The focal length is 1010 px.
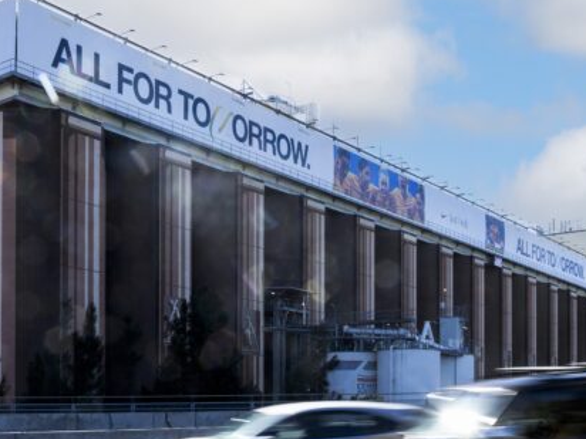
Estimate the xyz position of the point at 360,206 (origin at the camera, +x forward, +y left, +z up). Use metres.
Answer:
(70.26, -4.64, 0.88)

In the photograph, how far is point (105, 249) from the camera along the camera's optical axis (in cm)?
5076

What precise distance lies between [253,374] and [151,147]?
14.3 meters

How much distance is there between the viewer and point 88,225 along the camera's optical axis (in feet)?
154

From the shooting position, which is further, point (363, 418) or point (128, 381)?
point (128, 381)

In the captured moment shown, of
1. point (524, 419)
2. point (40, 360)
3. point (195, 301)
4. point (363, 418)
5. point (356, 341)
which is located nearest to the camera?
point (524, 419)

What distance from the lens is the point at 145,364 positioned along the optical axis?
50527 mm

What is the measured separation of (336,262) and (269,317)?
9222 mm

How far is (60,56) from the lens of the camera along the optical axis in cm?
4702

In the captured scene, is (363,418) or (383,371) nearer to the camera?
(363,418)

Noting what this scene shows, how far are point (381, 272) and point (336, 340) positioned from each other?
13054mm

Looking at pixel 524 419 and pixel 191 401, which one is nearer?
pixel 524 419

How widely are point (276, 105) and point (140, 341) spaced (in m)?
22.3

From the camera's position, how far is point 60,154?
46508 mm

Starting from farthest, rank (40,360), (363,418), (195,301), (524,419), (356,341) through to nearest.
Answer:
(356,341), (195,301), (40,360), (363,418), (524,419)

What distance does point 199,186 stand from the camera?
57324mm

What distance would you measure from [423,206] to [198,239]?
25699 mm

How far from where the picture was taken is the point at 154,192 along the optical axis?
171 ft

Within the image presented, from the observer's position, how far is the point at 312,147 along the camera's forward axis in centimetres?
6514

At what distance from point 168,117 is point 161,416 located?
22469mm

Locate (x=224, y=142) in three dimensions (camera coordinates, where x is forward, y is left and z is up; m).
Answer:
(57.20, 3.92, 4.36)

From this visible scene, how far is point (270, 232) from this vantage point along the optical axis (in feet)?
209

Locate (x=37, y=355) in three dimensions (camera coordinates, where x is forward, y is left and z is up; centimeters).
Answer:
(4345, 1118, -598)
